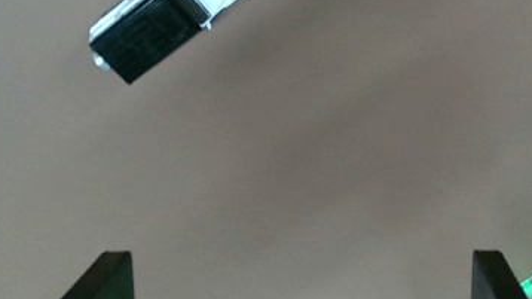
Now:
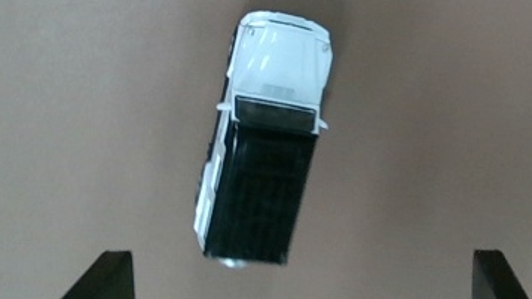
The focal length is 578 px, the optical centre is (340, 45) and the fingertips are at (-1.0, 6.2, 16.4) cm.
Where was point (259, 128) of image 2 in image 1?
[174, 0]
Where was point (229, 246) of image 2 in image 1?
[107, 50]
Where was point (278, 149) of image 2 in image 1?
[175, 19]
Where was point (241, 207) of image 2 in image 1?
[130, 34]
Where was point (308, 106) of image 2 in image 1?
[208, 10]
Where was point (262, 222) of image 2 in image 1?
[135, 51]
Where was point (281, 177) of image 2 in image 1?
[165, 35]
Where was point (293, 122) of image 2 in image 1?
[194, 12]
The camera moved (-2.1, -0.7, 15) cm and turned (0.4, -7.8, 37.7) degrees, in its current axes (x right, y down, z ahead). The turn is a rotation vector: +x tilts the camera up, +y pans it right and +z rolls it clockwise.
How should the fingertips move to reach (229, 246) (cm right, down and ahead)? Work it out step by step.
Same point in image 1: (107, 50)
Lens distortion: small
With the camera's turn undone = (107, 50) rotated by (-0.4, 7.8, -37.7) degrees = (239, 165)
Shift in y = 165 − 246 = -81 px
Pixels from centre = 165 − 45 = 120 px
Depth = (focal length × move down − pixels from centre × move ahead) ÷ shift = (578 × (-0.7) − 120 × 15) ÷ (-81) = (-404.6 − 1800) ÷ (-81) = -2204.6 ÷ (-81) = 27.2 cm
Right of the camera = (x − centre x) × depth ÷ focal length = (229 − 340) × 27.2 ÷ 578 = -5.2 cm
Down from the camera = (y − centre y) × depth ÷ focal length = (246 − 45) × 27.2 ÷ 578 = 9.5 cm
From the fingertips = (right, down, depth) − fingertips = (-5.2, 9.5, 27.2) − (-1.0, 6.2, 16.4) = (-4.2, 3.3, 10.8) cm
Between the fingers? no
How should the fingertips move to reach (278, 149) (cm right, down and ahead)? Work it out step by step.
Same point in image 1: (175, 19)
Lens distortion: small
With the camera's turn undone = (175, 19) rotated by (-0.4, 7.8, -37.7) degrees = (271, 102)
Shift in y = 102 − 149 = -47 px
Pixels from centre = 102 − 45 = 57 px
Depth = (focal length × move down − pixels from centre × move ahead) ÷ shift = (578 × (-0.7) − 57 × 15) ÷ (-47) = (-404.6 − 855) ÷ (-47) = -1259.6 ÷ (-47) = 26.8 cm
Right of the camera = (x − centre x) × depth ÷ focal length = (278 − 340) × 26.8 ÷ 578 = -2.9 cm
Down from the camera = (y − centre y) × depth ÷ focal length = (149 − 45) × 26.8 ÷ 578 = 4.8 cm
From the fingertips = (right, down, depth) − fingertips = (-2.9, 4.8, 26.8) − (-1.0, 6.2, 16.4) = (-1.9, -1.4, 10.4) cm
Between the fingers? no
